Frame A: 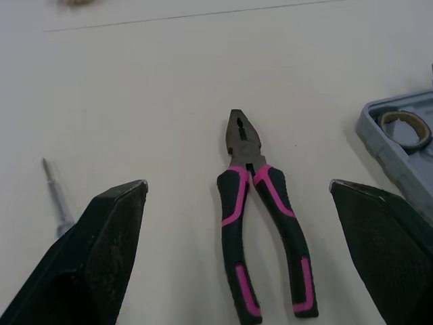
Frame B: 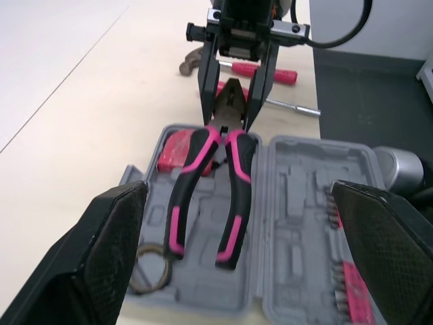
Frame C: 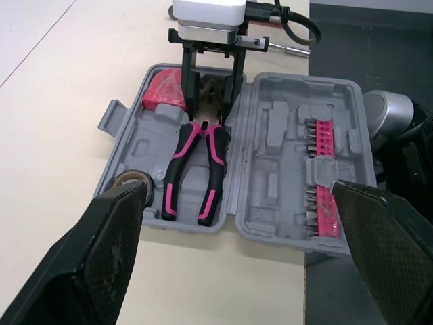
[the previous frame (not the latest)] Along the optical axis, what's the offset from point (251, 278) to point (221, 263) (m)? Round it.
Something like -0.09 metres.

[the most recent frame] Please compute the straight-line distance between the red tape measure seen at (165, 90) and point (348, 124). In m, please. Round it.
Close to 0.20 metres.

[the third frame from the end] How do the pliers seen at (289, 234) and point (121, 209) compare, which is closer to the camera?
Point (121, 209) is in front.

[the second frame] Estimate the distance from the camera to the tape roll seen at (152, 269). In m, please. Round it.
Around 0.23 metres.

